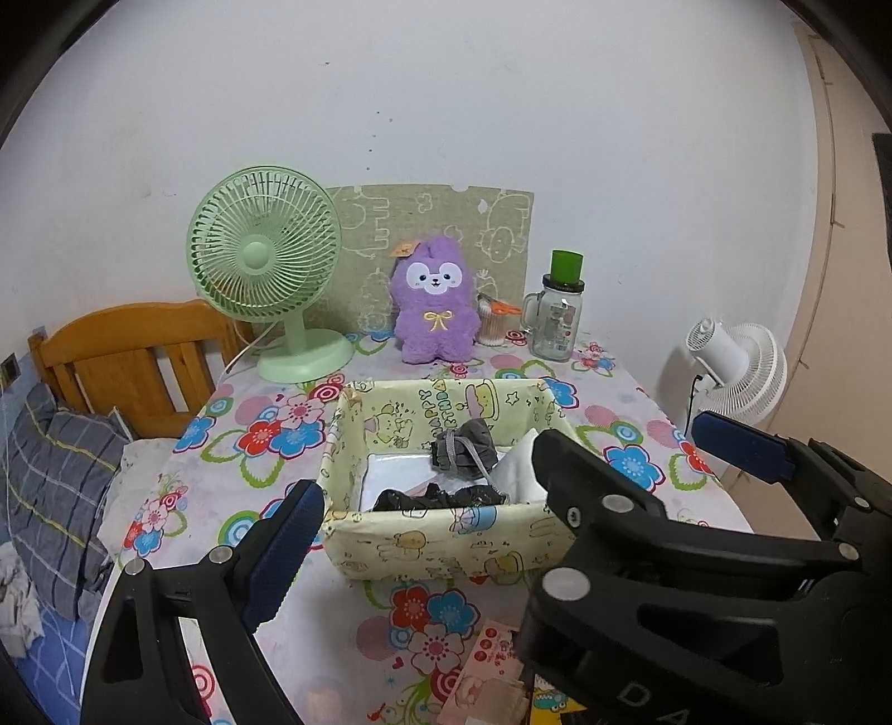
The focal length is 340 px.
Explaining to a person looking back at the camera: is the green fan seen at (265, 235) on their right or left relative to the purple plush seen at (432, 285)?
right
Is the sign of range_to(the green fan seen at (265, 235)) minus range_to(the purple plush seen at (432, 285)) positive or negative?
negative
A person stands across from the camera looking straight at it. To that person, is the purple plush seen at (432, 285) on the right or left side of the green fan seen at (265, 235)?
left
